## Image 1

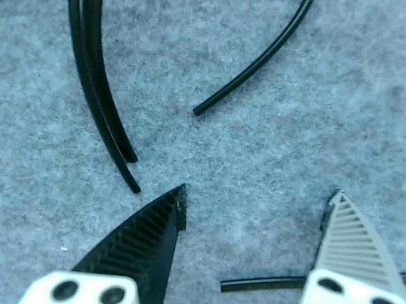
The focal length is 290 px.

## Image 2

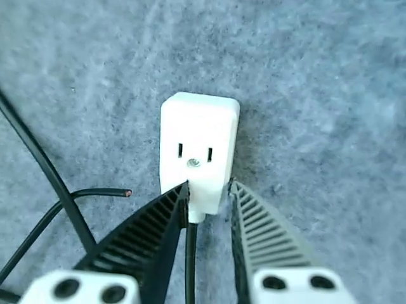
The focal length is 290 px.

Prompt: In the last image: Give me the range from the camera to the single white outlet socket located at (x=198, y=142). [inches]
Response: Estimated at 4.6in.

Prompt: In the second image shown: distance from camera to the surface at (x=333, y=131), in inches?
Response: About 4.8in.

